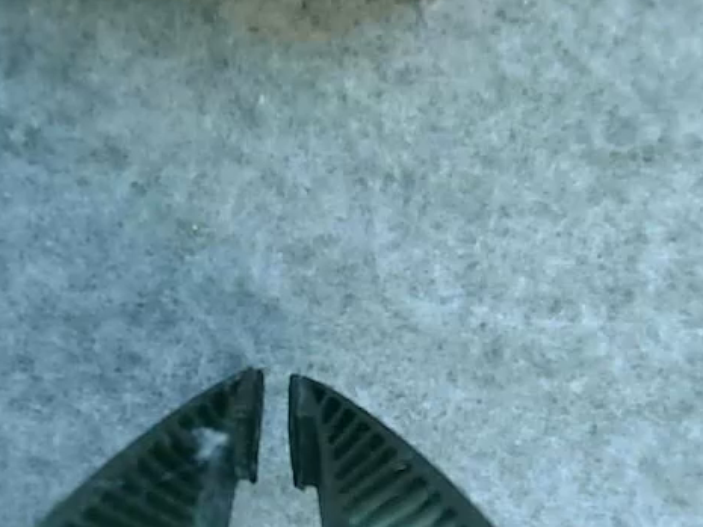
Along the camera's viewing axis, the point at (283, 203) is 0.14 m out.
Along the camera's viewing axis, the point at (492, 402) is 0.14 m out.
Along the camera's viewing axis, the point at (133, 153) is 0.13 m out.
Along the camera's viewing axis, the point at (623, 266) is 0.15 m out.
